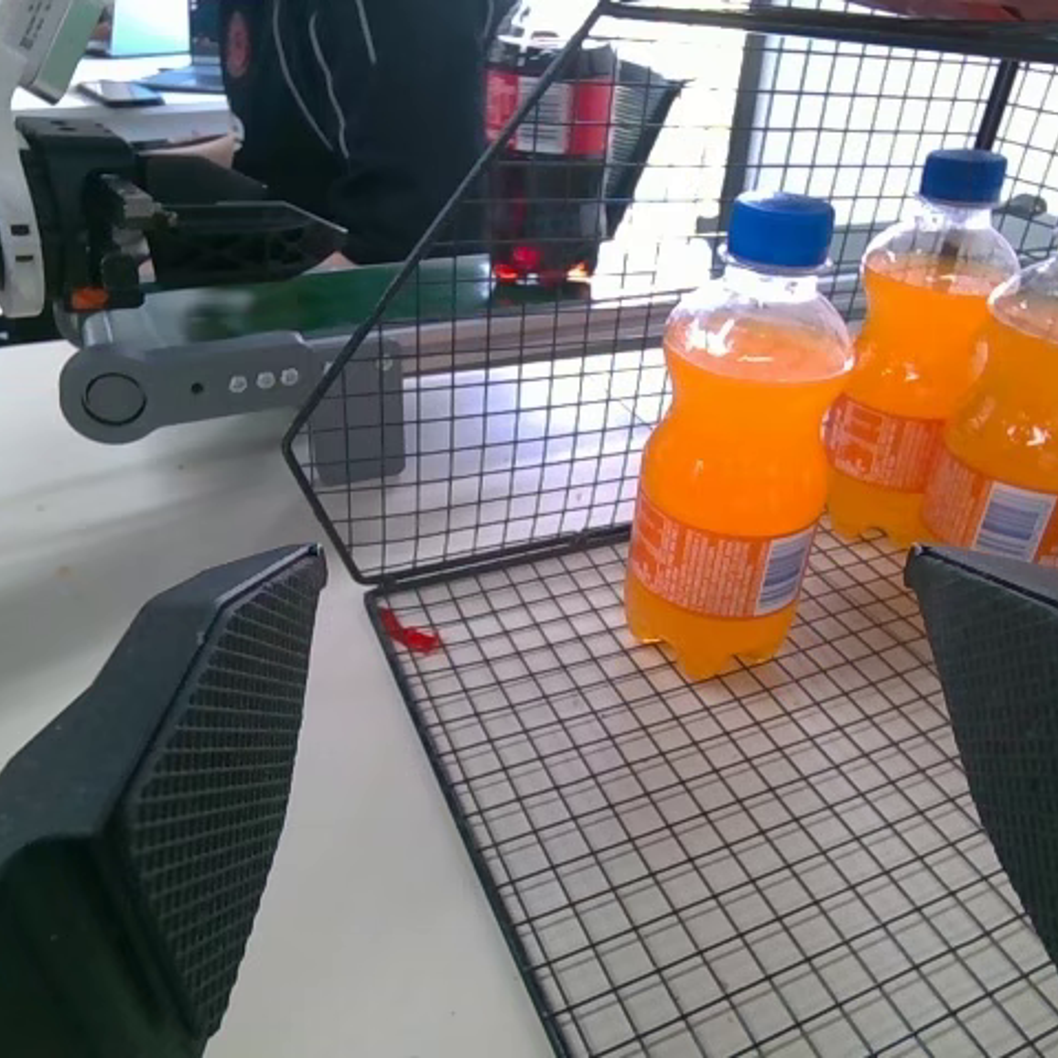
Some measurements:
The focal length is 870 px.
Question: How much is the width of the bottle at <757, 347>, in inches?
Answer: 2 in.

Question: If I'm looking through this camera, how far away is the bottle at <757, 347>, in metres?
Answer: 0.25 m.

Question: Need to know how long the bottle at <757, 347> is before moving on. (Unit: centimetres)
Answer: 16 cm.

